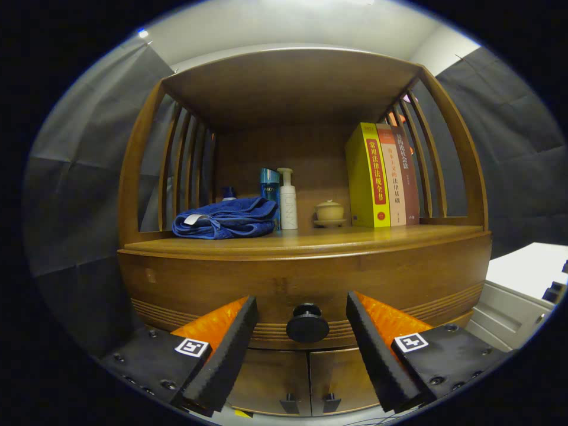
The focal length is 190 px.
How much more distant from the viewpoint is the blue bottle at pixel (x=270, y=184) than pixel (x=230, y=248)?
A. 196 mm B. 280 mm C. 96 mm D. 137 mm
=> B
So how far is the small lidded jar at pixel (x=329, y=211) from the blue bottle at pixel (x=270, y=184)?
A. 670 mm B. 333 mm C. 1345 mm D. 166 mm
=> D
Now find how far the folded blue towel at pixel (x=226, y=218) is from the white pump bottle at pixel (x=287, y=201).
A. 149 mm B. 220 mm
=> B
